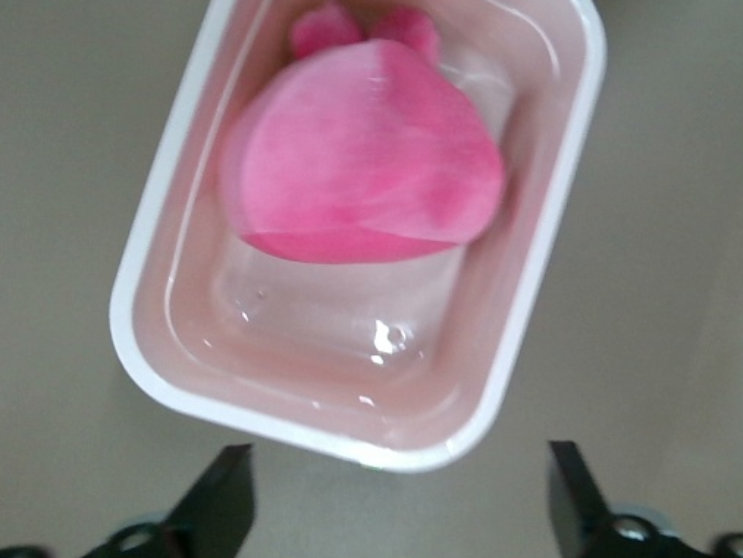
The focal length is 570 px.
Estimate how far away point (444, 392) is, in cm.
39.7
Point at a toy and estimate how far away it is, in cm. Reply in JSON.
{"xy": [363, 169], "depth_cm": 33.7}
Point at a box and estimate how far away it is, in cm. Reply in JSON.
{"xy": [331, 435], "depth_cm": 32.7}
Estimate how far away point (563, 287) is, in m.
0.49
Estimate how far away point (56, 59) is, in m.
0.44
